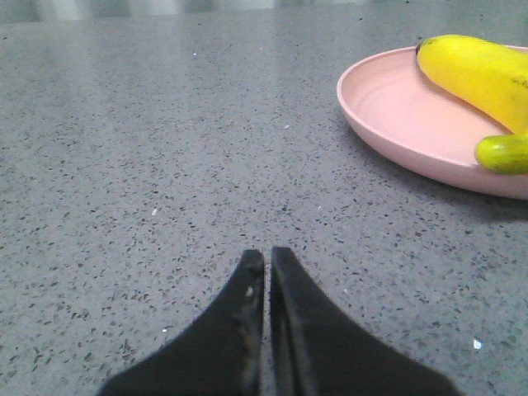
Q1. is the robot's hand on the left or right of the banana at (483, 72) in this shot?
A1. left

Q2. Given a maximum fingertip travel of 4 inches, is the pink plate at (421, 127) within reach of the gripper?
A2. no

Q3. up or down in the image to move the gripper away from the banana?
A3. down

